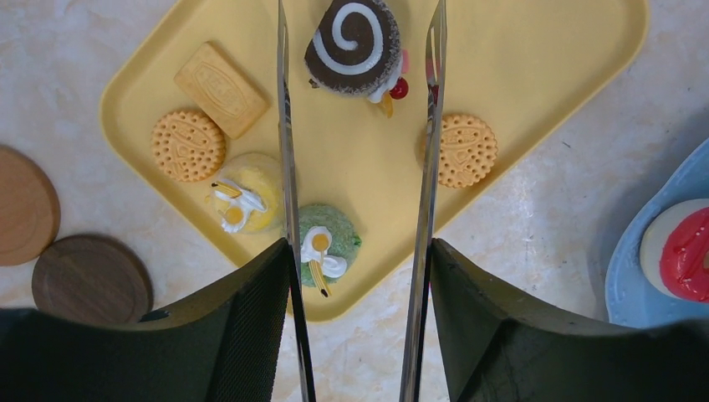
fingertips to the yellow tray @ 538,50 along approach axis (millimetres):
141
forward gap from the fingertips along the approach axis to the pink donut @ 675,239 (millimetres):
45
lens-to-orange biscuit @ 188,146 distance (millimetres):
238
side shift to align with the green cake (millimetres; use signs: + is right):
-28
